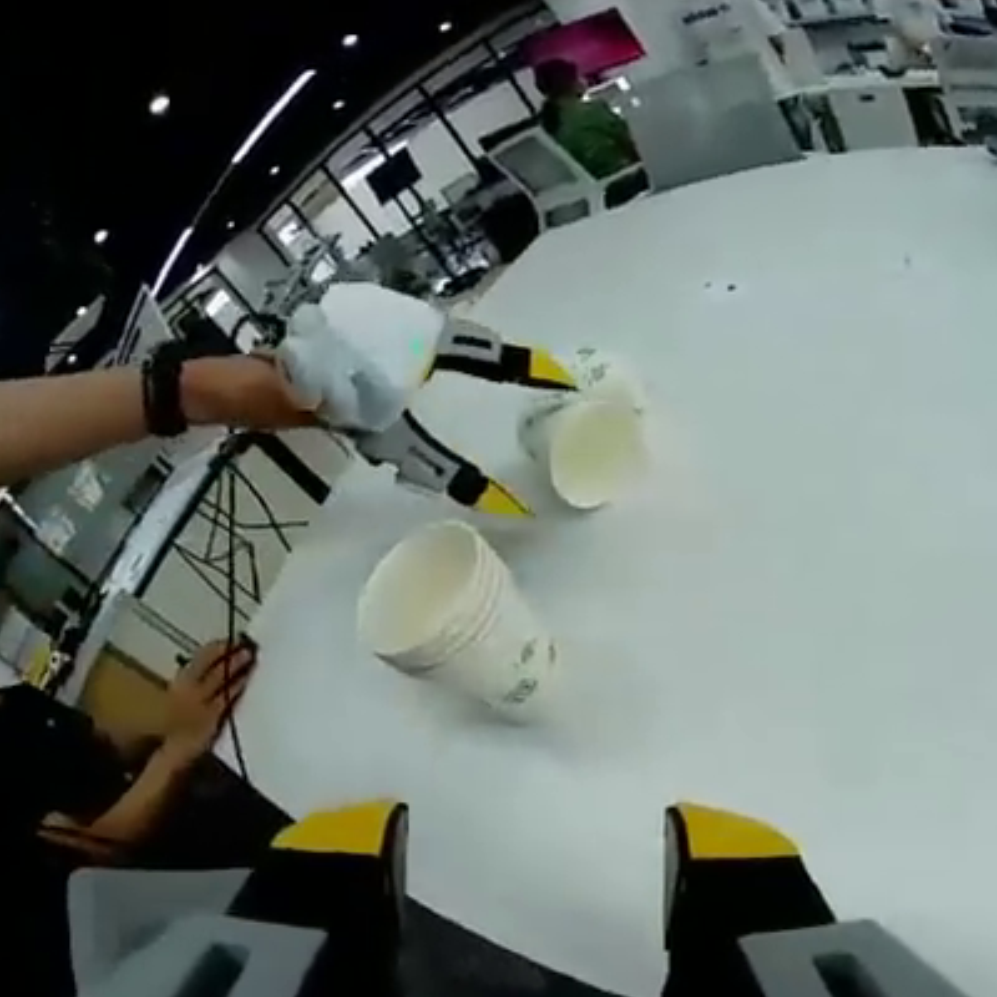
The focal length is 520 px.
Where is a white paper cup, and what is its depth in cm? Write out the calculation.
Pixel: (586, 439)
Edges: (583, 400), (583, 507)
Span in pixels = 507 - 400 = 107 px
Physical span ≈ 7.6 cm
Distance from the camera = focal length * physical span / span in pixels = 520 * 7.6 / 107 = 36.9 cm
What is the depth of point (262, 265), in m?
4.799
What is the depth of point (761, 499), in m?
0.303
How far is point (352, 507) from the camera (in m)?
0.610
